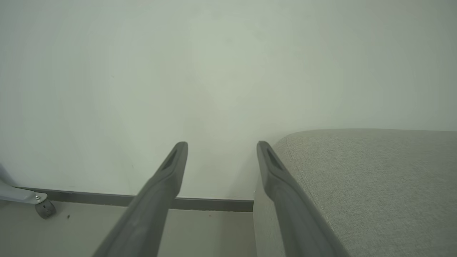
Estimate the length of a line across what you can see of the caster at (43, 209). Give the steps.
Physical size: about 5.2 cm
Opposite edges: (37, 213), (52, 204)
Size in pixels = sqrt((52 - 37)^2 + (213 - 204)^2) = 17 px
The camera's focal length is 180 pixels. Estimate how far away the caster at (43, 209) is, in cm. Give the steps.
Distance from the camera = focal length * physical size / size in pixels = 180 * 5.2 / 17 = 55.1 cm
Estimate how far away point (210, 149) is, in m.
0.482
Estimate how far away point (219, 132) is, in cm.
45.8
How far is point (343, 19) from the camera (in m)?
0.327
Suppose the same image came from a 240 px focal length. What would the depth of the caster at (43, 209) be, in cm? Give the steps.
Distance from the camera = focal length * physical size / size in pixels = 240 * 5.2 / 17 = 73.4 cm
